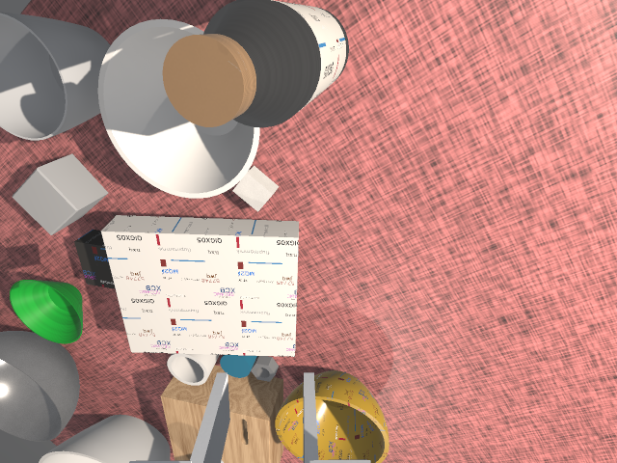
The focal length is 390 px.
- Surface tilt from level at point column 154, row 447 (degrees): 63
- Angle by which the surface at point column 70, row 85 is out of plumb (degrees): 1
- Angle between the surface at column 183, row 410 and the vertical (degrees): 90
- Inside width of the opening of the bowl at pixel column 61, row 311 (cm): 9
